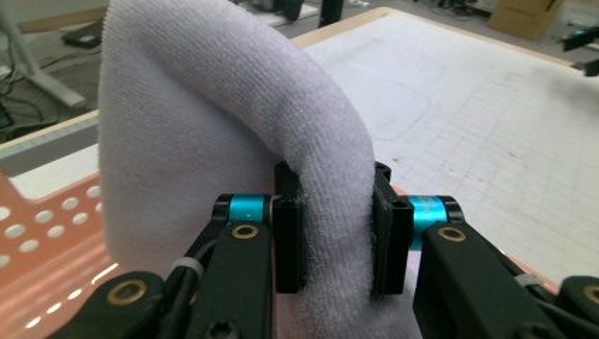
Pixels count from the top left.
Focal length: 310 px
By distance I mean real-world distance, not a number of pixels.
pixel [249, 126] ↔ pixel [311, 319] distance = 5.8 cm
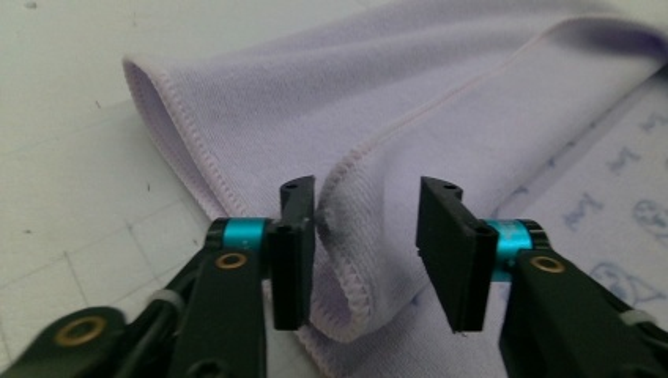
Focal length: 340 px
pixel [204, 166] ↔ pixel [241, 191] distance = 1.6 cm
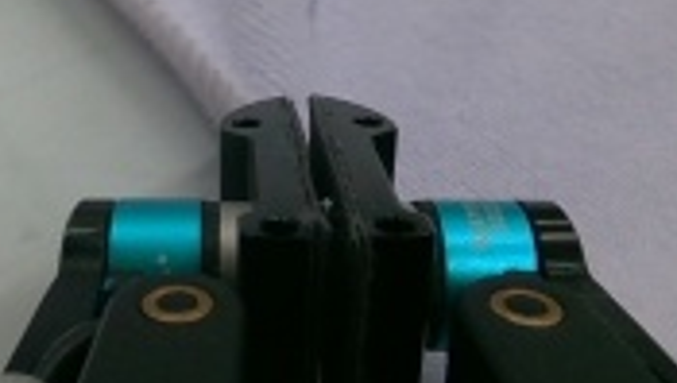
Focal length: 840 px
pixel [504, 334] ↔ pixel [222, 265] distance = 2.9 cm
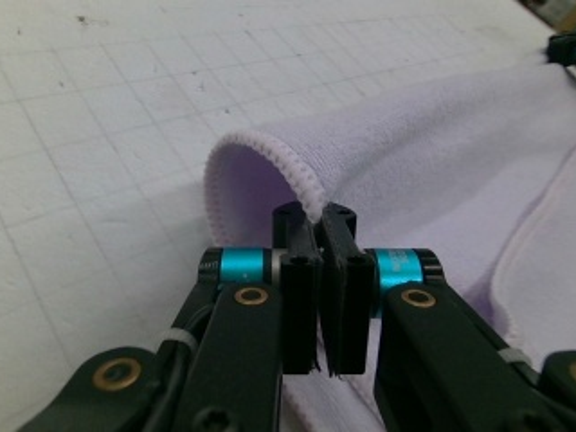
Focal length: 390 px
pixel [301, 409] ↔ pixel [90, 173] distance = 9.6 cm
